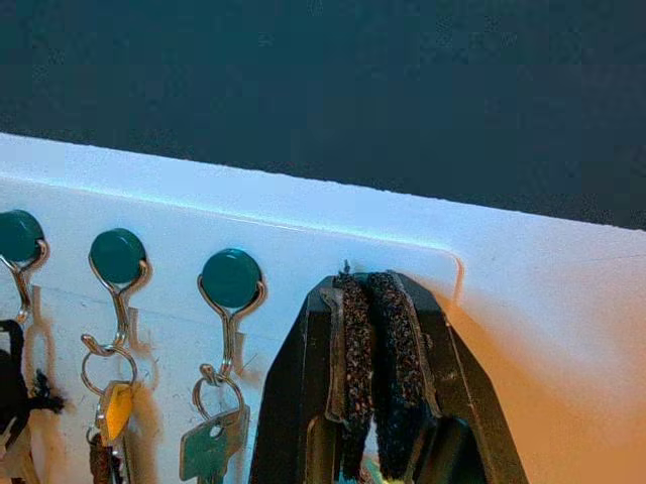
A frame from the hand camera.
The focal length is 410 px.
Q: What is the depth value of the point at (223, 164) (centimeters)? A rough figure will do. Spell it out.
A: Twelve centimetres.
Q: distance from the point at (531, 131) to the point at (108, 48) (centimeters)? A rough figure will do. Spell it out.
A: Thirteen centimetres.
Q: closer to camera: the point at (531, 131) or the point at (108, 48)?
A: The point at (531, 131).
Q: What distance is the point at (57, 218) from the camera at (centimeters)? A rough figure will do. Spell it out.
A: Fourteen centimetres.
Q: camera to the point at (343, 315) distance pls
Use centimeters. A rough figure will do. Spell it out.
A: Eight centimetres.
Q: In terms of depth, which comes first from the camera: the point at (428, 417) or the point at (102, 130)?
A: The point at (428, 417).
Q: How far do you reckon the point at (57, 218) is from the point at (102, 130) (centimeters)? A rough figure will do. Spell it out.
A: Three centimetres.
